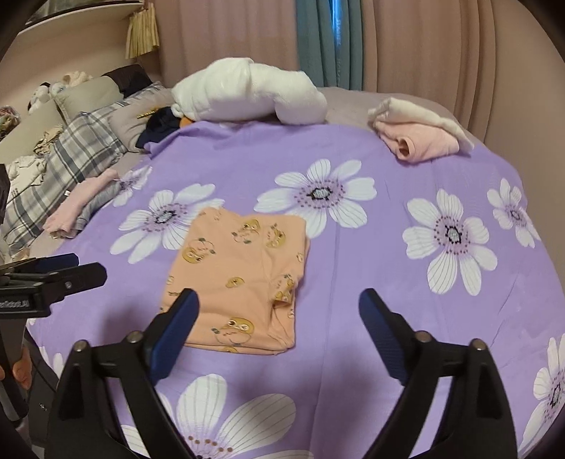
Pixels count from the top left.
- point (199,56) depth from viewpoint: 1084 millimetres
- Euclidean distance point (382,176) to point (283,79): 341 millimetres
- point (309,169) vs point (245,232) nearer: point (245,232)
